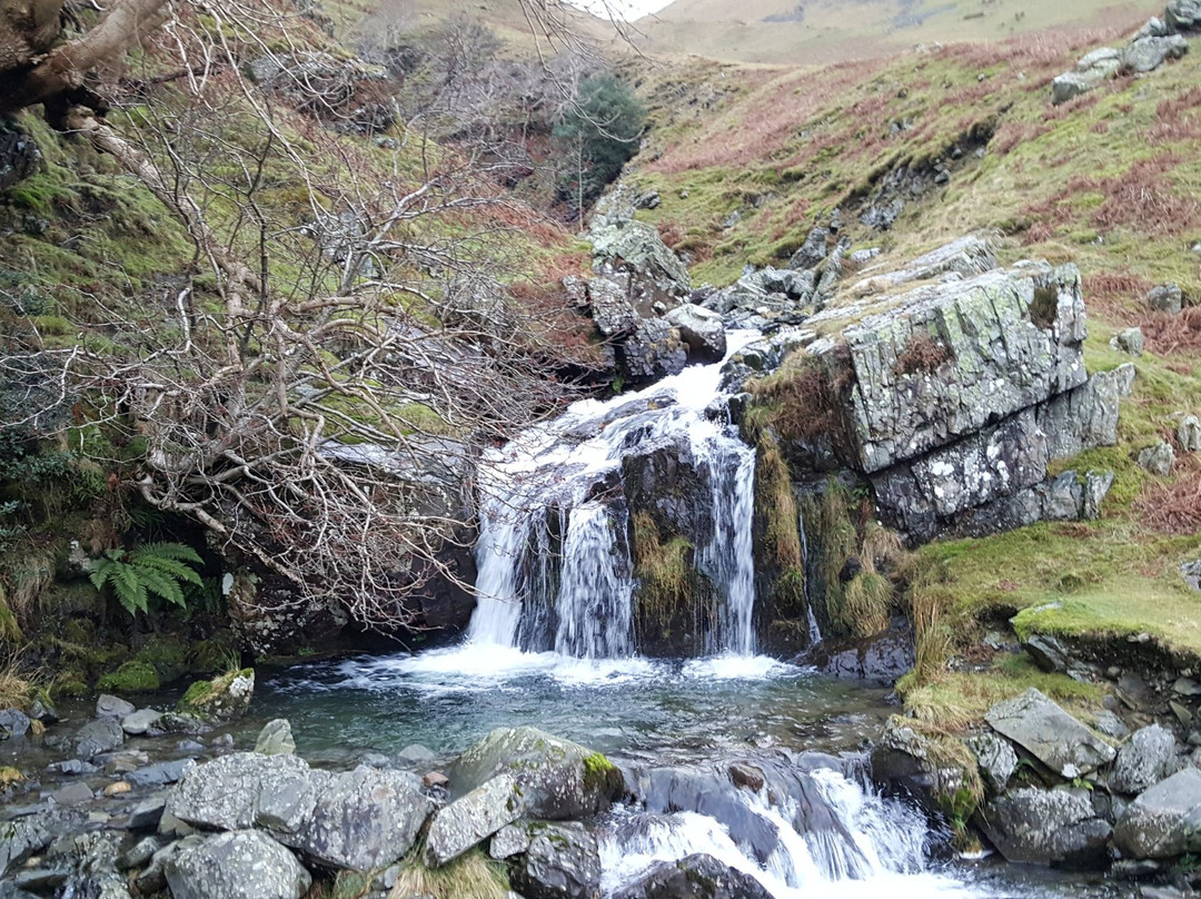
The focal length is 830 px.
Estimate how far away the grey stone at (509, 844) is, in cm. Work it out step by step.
Endpoints: (489, 841), (529, 841)
Actual size ≈ 27.5 cm
Size in the image = 529 - 489 = 40 px
Distance from the camera = focal length × actual size / size in the image = 830 × 27.5 / 40 = 570.6 cm
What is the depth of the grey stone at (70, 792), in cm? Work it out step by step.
Endpoints: (54, 800), (91, 789)
Actual size ≈ 29.5 cm
Size in the image = √((91 - 54)² + (800 - 789)²) = 39 px
Distance from the camera = focal length × actual size / size in the image = 830 × 29.5 / 39 = 627.8 cm
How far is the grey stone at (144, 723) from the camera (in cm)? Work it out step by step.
Endpoints: (123, 731), (162, 712)
Actual size ≈ 40.2 cm
Size in the image = √((162 - 123)² + (731 - 712)²) = 43 px
Distance from the camera = focal length × actual size / size in the image = 830 × 40.2 / 43 = 776.0 cm
